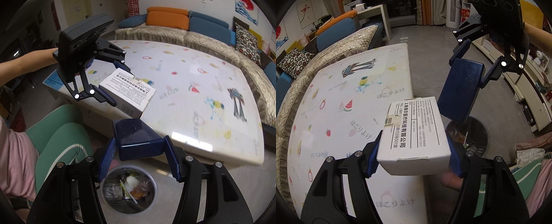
Question: How far does the surface at column 396, row 83 lie from the point of view of this shot? Spell it out.
Answer: thirty-three centimetres

Question: I'd like to know the distance between the white box at pixel column 414, row 134 and the table at pixel column 345, row 103. Spell it out.
Answer: thirty-one centimetres

Question: Which is farther from the spot the photo was taken from, the table at pixel column 345, row 103 or the white box at pixel column 414, row 134?
Answer: the table

Question: what depth is the bin at pixel column 481, row 136 at
Spell it out.
Answer: forty-four centimetres

Question: How far is the bin at pixel column 481, row 136 away from the surface at column 346, row 93? Spell it out.
Answer: sixty-two centimetres

